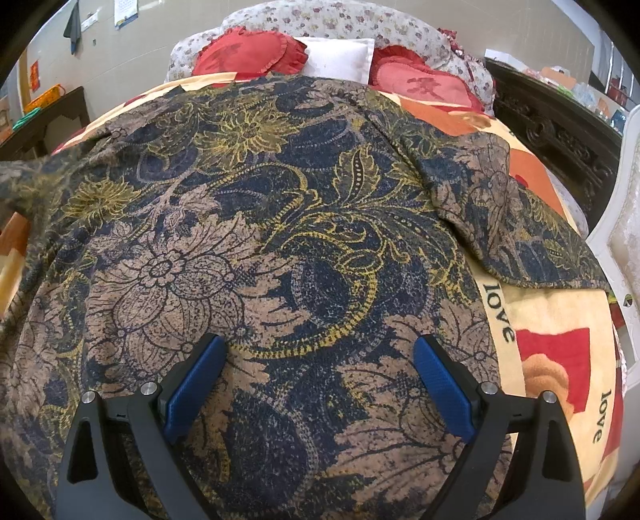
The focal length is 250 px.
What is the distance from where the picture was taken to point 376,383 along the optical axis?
0.10m

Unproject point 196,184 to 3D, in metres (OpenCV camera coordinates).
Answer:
(-0.101, -0.068, 0.173)

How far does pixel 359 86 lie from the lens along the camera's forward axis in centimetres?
22.6

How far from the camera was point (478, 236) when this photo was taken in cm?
14.8

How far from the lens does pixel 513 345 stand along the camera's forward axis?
0.425 feet

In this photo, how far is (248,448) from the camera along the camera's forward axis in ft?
0.25

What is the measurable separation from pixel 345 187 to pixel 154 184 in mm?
173

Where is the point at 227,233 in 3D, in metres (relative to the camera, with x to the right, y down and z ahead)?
(-0.057, -0.021, 0.142)

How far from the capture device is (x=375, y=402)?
92 millimetres

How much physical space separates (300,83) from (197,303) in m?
0.26

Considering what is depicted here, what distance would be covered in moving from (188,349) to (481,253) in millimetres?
193

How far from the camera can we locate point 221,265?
12.9 cm

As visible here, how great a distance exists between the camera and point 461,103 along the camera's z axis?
550 millimetres

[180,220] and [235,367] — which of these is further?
[180,220]

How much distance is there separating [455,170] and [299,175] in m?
0.12

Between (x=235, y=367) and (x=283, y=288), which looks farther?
(x=283, y=288)

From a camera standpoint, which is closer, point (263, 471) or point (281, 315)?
point (263, 471)

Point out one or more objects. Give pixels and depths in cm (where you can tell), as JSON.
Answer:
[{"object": "dark wooden headboard", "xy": [560, 132]}, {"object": "white pillow", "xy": [340, 60], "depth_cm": 54.3}]
